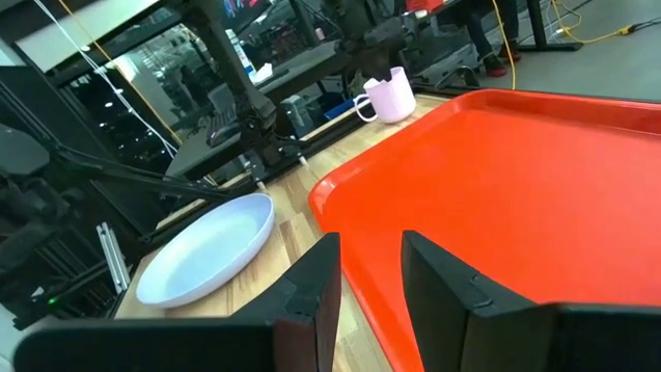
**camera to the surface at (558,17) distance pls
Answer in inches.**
~122.3 in

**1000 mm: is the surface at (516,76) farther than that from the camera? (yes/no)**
yes

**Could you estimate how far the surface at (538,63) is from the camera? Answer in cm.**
~268.8 cm

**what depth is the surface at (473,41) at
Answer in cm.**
~280.6 cm

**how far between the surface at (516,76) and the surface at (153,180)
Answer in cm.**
~284.5 cm

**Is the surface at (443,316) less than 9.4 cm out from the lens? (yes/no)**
yes

